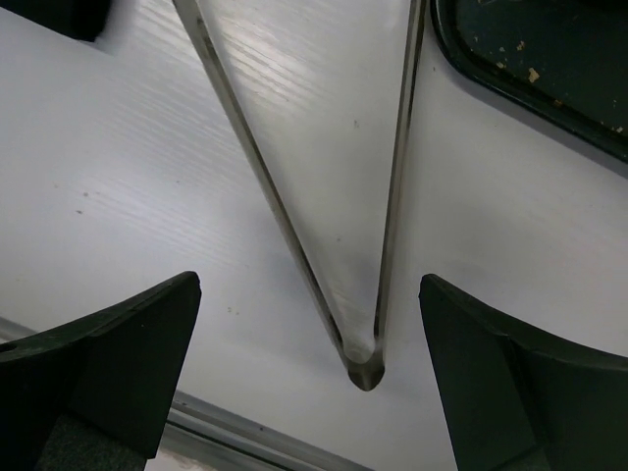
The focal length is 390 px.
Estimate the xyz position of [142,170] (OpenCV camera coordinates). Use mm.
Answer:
(-96, -33, 204)

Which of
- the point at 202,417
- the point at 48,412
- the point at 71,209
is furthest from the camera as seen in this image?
the point at 202,417

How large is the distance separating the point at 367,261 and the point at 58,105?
0.181 m

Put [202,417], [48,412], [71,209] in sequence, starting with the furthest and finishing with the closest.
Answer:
[202,417], [71,209], [48,412]

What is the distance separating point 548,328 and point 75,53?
11.65 inches

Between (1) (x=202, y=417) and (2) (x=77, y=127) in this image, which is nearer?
(2) (x=77, y=127)

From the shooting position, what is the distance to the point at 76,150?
0.660 ft

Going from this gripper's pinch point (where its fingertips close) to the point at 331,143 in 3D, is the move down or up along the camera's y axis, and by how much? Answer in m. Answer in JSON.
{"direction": "up", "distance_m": 0.065}

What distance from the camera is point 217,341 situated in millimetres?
232

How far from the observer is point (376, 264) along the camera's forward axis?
0.708 feet

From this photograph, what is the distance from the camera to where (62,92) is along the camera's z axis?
0.633ft

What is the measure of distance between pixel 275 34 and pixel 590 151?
170mm

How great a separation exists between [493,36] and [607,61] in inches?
2.25

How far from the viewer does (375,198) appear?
205 mm

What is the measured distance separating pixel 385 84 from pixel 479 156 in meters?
0.061

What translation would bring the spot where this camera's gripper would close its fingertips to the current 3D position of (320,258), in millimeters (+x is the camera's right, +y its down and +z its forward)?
(5, -5, 66)

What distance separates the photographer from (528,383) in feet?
0.232

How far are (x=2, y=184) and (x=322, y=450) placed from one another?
249 mm

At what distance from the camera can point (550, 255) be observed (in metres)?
0.213

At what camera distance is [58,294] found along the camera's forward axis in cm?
22.6

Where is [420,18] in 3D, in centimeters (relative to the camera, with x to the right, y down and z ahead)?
(4.6, -10.1, 18.0)

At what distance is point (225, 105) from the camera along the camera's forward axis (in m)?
0.193

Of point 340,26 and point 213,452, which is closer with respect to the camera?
point 340,26

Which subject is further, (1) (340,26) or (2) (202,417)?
(2) (202,417)

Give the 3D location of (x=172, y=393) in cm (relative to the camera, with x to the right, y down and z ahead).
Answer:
(-4.9, 5.3, 12.5)

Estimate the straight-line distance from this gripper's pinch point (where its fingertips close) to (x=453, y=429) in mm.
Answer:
70

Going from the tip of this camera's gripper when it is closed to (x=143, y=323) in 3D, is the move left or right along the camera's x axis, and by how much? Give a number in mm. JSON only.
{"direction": "left", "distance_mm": 43}
